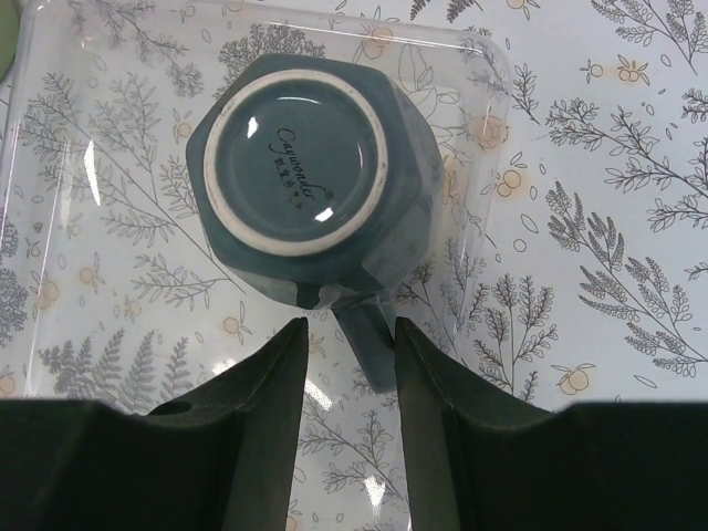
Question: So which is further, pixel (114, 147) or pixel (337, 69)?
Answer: That would be pixel (114, 147).

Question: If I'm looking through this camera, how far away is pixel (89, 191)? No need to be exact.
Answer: Somewhere near 239mm.

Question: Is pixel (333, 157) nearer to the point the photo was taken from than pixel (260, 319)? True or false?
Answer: true

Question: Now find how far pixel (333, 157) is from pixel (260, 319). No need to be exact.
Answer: roughly 138mm

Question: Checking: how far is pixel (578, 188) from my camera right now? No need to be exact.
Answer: I'd estimate 205mm.

